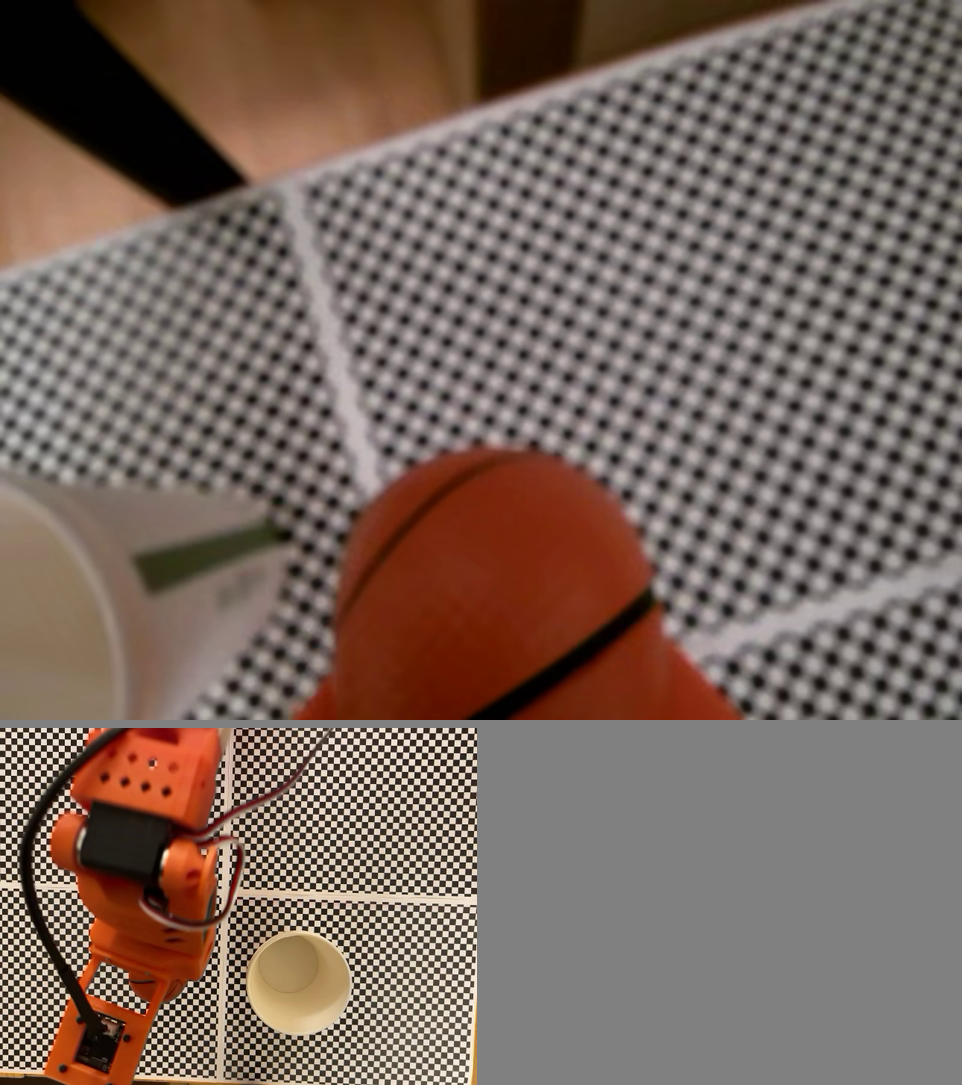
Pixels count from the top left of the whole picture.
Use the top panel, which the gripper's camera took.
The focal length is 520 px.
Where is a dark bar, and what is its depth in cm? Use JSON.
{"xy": [103, 105], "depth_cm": 15.8}
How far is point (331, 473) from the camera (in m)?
0.191
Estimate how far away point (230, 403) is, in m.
0.197
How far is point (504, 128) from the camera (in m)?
0.199
